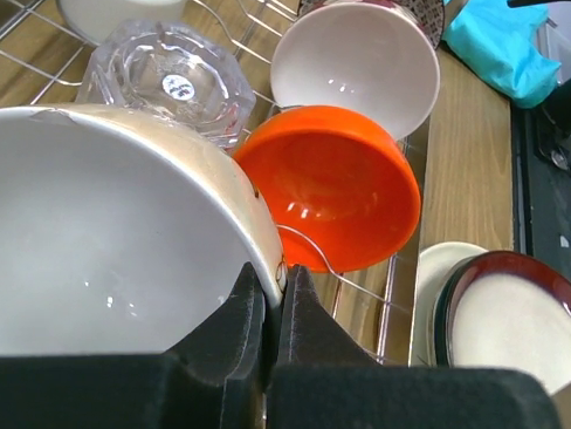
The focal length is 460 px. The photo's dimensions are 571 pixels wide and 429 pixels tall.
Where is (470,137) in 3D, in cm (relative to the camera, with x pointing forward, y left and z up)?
(53.2, -21.8, 9.0)

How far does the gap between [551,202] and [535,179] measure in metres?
0.033

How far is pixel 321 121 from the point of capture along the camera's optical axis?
222 mm

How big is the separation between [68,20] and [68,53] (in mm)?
48

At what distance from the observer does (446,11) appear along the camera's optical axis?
390mm

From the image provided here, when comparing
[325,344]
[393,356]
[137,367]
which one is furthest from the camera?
[393,356]

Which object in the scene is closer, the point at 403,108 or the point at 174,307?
the point at 174,307

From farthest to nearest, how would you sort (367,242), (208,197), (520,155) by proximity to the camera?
1. (520,155)
2. (367,242)
3. (208,197)

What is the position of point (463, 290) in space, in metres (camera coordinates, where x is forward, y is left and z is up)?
(0.338, -0.134, -0.057)

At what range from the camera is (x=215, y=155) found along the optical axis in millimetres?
135

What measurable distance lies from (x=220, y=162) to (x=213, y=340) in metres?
0.060

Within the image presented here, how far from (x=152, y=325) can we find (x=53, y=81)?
22.7cm

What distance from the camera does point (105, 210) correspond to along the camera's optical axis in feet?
0.510

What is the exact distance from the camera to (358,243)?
276 millimetres

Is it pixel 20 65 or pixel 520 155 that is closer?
pixel 20 65

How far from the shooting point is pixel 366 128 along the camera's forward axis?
22.7 centimetres

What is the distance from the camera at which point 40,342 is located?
0.155 meters

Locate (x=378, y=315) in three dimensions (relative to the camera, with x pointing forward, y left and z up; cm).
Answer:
(35.0, -7.2, -7.8)

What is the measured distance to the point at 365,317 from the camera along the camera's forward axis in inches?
13.57

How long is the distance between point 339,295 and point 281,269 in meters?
0.223

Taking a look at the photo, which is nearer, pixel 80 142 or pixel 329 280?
pixel 80 142

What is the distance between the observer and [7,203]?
142mm

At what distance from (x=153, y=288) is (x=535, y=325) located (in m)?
0.322
